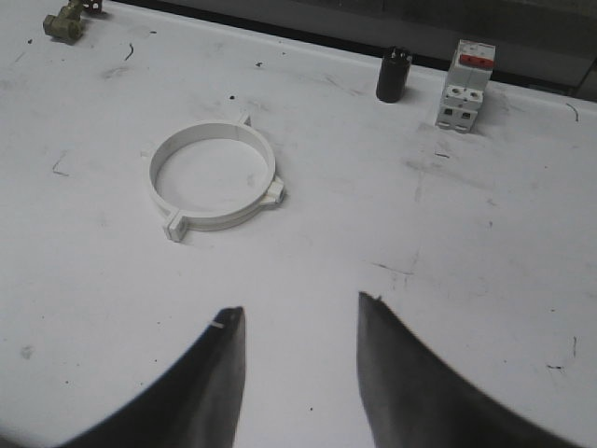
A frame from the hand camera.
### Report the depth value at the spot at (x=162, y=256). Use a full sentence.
The spot at (x=162, y=256) appears at a camera distance of 393 mm.

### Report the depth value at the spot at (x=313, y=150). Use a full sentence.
The spot at (x=313, y=150) appears at a camera distance of 467 mm.

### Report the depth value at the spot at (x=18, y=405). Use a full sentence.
The spot at (x=18, y=405) appears at a camera distance of 320 mm.

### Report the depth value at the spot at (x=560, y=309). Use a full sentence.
The spot at (x=560, y=309) appears at a camera distance of 368 mm.

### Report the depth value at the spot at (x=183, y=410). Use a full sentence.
The spot at (x=183, y=410) appears at a camera distance of 71 mm.

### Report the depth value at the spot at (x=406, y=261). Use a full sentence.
The spot at (x=406, y=261) appears at a camera distance of 391 mm.

